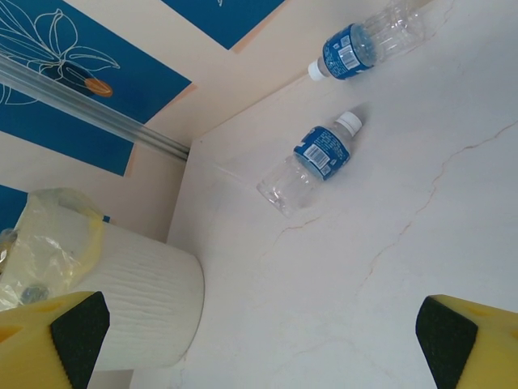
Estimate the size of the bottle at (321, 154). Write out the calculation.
Physical size ≈ 15.7 cm
Edge pixels: (273, 204), (357, 118)
Size in the image = √((357 − 273)² + (204 − 118)²) = 120 px
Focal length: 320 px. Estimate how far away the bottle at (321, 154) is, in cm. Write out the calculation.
Distance from the camera = focal length × physical size ÷ size in the image = 320 × 15.7 ÷ 120 = 41.9 cm
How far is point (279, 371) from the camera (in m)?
0.392
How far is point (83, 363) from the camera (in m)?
0.084
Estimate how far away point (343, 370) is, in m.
0.331
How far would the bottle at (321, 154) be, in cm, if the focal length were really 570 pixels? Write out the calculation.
Distance from the camera = focal length × physical size ÷ size in the image = 570 × 15.7 ÷ 120 = 74.6 cm
